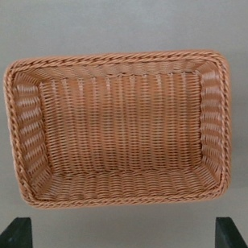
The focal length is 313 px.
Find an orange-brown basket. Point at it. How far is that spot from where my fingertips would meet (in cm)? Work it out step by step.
Where the fingertips would meet: at (124, 224), depth ≈ 16.4 cm
Orange-brown basket: at (118, 58), depth ≈ 46.8 cm
Ahead = object depth - fingertip depth = 46.8 - 16.4 = 30.4 cm
Right of the fingertips ≈ -2.8 cm
Down from the fingertips ≈ -13.4 cm
Straight-line distance = √(ahead² + right² + down²) = √(30.4² + (-2.8)² + (-13.4)²) = 33.3 cm
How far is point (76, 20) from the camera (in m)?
0.510
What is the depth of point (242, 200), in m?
0.576
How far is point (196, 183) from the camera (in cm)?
53.0
